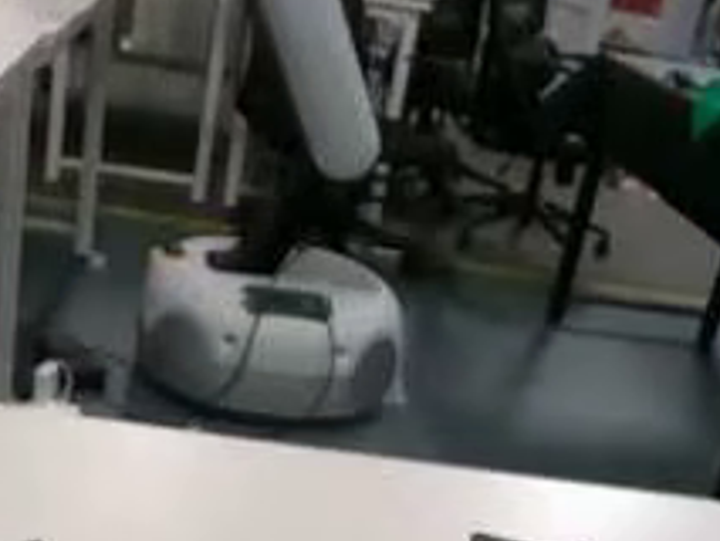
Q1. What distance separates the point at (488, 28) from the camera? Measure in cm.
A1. That's 385.7 cm.

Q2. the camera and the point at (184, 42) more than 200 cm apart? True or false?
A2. True

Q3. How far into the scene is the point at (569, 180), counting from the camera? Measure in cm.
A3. Close to 411.1 cm.

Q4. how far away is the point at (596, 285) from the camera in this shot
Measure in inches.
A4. The depth is 144.2 in.

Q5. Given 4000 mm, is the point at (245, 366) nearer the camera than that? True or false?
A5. True

